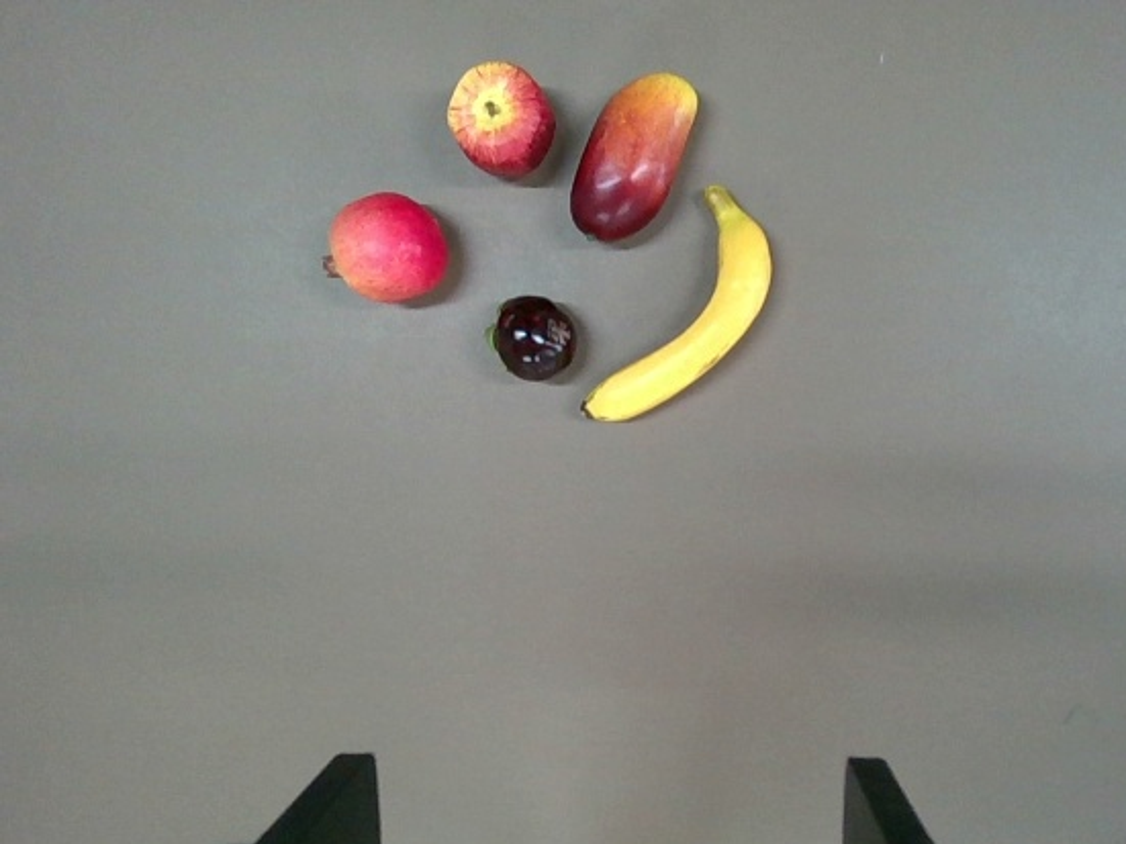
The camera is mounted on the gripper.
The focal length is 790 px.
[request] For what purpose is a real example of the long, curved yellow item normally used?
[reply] It is normally peeled and eaten as food.
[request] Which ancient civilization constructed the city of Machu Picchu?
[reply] Machu Picchu was constructed by the Inca civilization in the fifteenth century.
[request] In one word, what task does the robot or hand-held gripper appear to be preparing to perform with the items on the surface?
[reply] Picking
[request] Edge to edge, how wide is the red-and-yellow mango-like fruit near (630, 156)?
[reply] around 64 millimeters
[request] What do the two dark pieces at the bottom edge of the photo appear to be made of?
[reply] They appear to be made of a rigid material, such as plastic or metal.
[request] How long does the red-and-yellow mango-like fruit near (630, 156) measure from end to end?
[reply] around 117 millimeters
